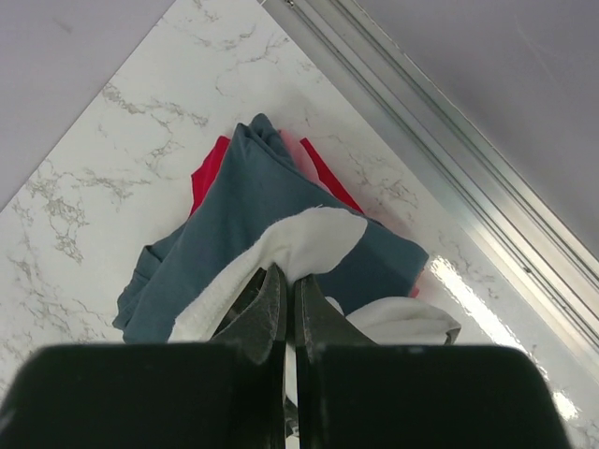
[request] I want to know how far the metal frame rail at x=449, y=132 is from the camera.
A: 34.3 centimeters
B: 146.5 centimeters
C: 70.9 centimeters
D: 16.6 centimeters
[reply] A: 34.3 centimeters
[request] Work out which of the spot at pixel x=70, y=201 and the folded slate grey-blue t-shirt at x=253, y=187 is closer to the camera.
A: the folded slate grey-blue t-shirt at x=253, y=187
B: the spot at pixel x=70, y=201
[reply] A: the folded slate grey-blue t-shirt at x=253, y=187
[request] For this image, is the camera closer to the spot at pixel x=224, y=75 or not, when compared with the spot at pixel x=460, y=231?
A: Yes
B: No
[reply] B: No
[request] Is the spot at pixel x=588, y=149 nearer to the camera than the spot at pixel x=147, y=17, or the other way round?
A: the spot at pixel x=588, y=149
B: the spot at pixel x=147, y=17
[reply] A: the spot at pixel x=588, y=149
[request] How far is the spot at pixel x=491, y=73 from where the picture was taken?
A: 20.2 centimeters
B: 13.1 centimeters
C: 31.1 centimeters
[reply] C: 31.1 centimeters
[request] For this image, determine the depth of the spot at pixel x=396, y=378.
A: 3.2 centimeters
B: 5.5 centimeters
[reply] A: 3.2 centimeters
